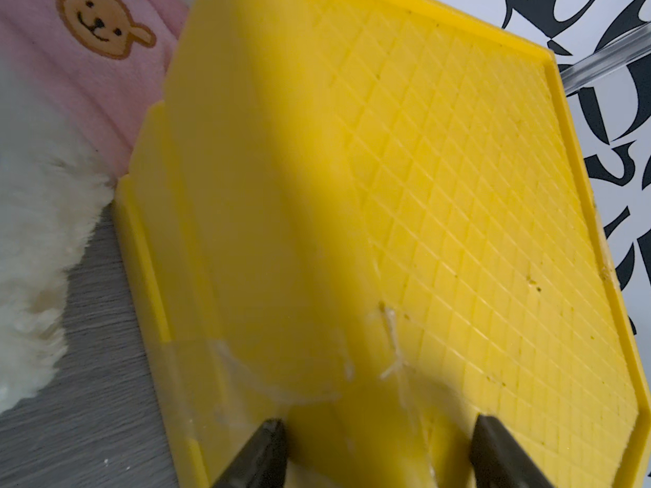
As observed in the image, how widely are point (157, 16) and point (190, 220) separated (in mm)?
136

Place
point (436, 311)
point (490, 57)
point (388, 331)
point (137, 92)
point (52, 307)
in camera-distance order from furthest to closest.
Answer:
point (137, 92) → point (52, 307) → point (490, 57) → point (436, 311) → point (388, 331)

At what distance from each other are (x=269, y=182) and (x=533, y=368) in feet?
0.356

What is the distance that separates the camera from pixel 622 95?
57.9 centimetres

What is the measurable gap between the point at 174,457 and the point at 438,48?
0.262 meters

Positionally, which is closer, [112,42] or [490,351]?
[490,351]

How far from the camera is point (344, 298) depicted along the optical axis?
2.75 inches

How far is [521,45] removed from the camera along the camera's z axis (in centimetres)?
15.5

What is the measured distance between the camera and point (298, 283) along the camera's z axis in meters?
0.076

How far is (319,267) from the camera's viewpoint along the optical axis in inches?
2.81

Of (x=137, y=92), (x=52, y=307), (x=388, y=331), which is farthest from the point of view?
(x=137, y=92)

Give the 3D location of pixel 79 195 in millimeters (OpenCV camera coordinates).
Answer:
(-119, -22, 191)

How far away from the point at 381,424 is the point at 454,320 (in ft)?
0.132

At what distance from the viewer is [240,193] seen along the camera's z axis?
0.093 meters

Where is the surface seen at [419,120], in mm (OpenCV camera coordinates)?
(29, -35, 104)

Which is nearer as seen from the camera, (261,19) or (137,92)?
(261,19)

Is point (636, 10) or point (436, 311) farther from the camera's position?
point (636, 10)

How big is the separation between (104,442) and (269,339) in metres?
0.200

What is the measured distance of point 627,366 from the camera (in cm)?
17.0

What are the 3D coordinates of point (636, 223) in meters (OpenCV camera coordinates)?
(0.583, -0.035, 0.584)

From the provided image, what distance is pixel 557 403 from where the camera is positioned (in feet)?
0.398

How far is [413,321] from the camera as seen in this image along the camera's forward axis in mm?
86

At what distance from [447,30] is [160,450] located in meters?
0.276
